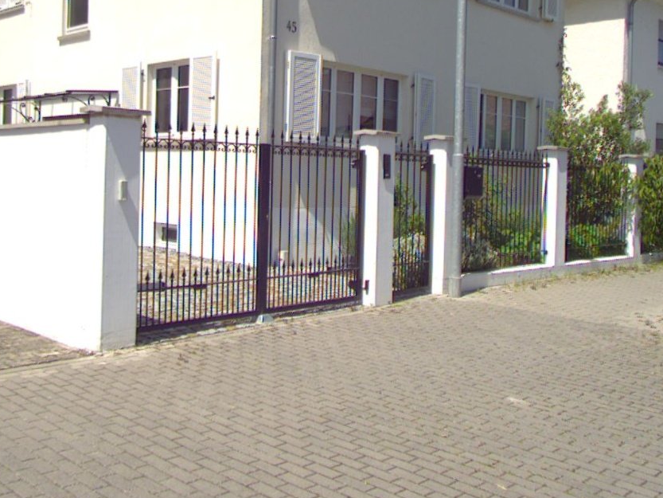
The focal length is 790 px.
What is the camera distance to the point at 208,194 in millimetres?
11963

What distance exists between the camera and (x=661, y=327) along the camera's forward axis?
842 centimetres

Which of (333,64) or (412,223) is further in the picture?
(333,64)

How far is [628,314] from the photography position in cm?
900

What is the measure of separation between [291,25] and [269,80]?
95 cm

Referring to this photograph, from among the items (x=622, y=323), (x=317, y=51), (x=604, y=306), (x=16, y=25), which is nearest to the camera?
(x=622, y=323)

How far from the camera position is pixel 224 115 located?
1162cm

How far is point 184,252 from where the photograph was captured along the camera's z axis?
39.7 ft

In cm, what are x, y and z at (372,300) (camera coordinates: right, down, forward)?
(43, 53, 875)

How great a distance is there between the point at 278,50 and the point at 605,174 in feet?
18.6

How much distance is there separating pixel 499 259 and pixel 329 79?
393 cm

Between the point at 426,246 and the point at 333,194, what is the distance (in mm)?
2902

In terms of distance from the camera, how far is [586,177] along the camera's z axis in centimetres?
1553

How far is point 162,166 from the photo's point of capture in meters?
12.6

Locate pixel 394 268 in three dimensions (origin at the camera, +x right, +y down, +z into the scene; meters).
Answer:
(0.68, 0.20, 8.97)

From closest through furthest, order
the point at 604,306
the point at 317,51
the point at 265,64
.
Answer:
1. the point at 604,306
2. the point at 265,64
3. the point at 317,51

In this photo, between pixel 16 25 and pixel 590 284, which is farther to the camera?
pixel 16 25

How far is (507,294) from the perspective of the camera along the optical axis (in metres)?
9.98

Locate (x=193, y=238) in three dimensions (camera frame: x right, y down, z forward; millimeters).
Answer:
(-2165, -149, 12212)

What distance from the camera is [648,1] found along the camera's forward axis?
71.3ft

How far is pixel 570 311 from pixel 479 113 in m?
6.99

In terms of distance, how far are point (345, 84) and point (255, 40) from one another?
2.30 m

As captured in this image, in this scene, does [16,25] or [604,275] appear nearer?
[604,275]
